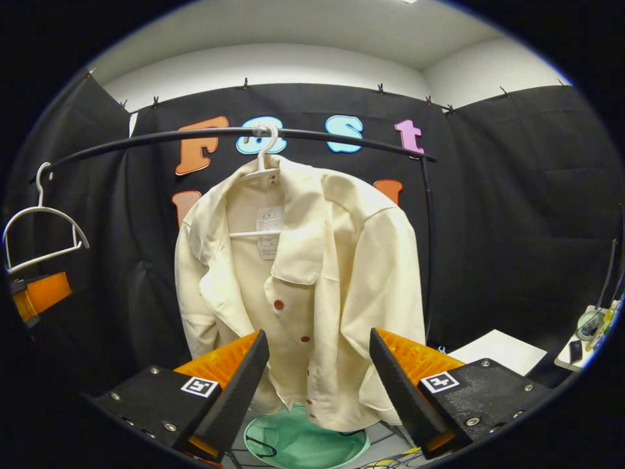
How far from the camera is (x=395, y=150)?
0.418 m

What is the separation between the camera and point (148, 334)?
0.676m

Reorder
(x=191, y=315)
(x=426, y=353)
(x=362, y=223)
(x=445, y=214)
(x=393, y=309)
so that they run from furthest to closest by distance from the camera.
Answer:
1. (x=445, y=214)
2. (x=191, y=315)
3. (x=362, y=223)
4. (x=393, y=309)
5. (x=426, y=353)

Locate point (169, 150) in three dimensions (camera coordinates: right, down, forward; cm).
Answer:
(-73.4, -49.6, 82.0)

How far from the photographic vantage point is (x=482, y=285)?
100.1cm

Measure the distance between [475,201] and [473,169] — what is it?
9.90 inches

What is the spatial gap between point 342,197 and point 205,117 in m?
1.073

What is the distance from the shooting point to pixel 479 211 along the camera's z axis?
3.376 ft

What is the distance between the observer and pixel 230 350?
100mm

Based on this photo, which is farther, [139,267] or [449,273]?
[449,273]

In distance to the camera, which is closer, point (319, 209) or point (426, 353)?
point (426, 353)

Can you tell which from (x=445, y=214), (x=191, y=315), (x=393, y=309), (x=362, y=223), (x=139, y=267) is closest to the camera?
(x=393, y=309)

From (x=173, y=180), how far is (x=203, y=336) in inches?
35.55

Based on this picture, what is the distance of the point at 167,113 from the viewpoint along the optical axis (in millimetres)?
802

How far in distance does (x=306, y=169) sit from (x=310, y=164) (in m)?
0.753

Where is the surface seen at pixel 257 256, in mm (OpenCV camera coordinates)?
(-86, 39, 321)

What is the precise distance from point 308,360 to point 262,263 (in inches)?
8.80

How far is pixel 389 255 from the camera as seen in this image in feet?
0.763

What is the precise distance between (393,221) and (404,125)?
1177mm

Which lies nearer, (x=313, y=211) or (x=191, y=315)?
(x=313, y=211)

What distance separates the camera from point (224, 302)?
0.260 meters

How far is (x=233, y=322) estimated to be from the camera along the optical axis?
0.854ft

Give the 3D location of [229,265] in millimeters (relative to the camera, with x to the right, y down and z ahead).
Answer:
(-121, 52, 290)
